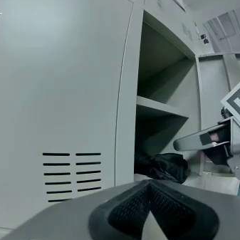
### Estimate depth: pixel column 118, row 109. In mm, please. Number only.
146

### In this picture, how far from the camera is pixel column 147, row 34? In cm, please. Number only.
26

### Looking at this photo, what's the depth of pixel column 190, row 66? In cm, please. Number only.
32

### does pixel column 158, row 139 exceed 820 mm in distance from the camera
No

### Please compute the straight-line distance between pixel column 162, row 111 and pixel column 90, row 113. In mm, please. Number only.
212

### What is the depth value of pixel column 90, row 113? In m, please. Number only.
0.13

